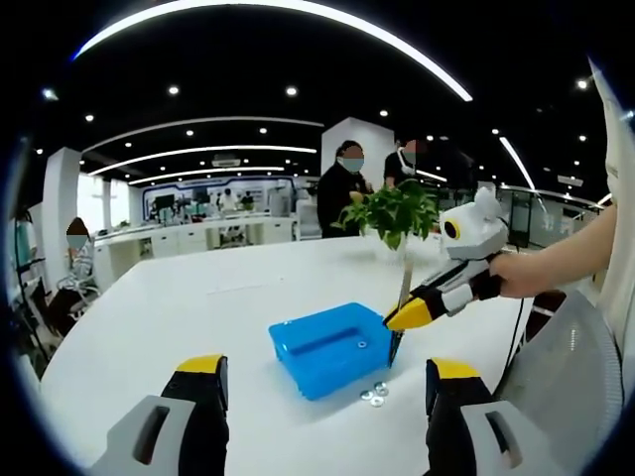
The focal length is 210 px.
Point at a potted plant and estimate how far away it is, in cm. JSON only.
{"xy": [392, 212], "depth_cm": 69.0}
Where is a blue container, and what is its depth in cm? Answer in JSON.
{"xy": [332, 349], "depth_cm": 31.5}
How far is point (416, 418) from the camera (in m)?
0.178
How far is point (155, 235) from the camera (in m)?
1.953
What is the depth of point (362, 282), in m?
0.619
